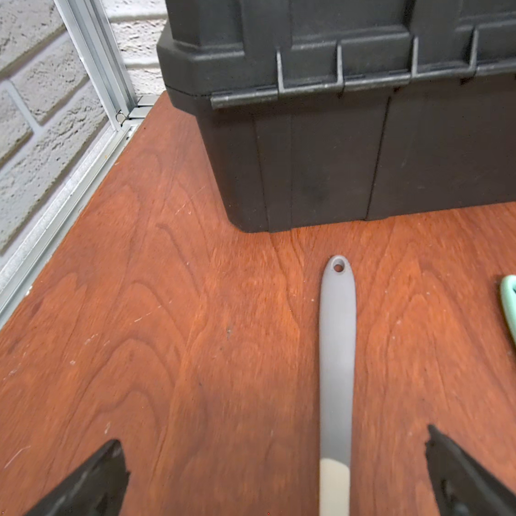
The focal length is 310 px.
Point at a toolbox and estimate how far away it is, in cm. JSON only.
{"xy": [465, 131], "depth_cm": 16.4}
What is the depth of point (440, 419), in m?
0.149
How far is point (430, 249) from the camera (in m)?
0.208
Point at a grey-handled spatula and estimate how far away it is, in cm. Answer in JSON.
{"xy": [337, 350], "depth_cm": 16.2}
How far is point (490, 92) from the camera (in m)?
0.145
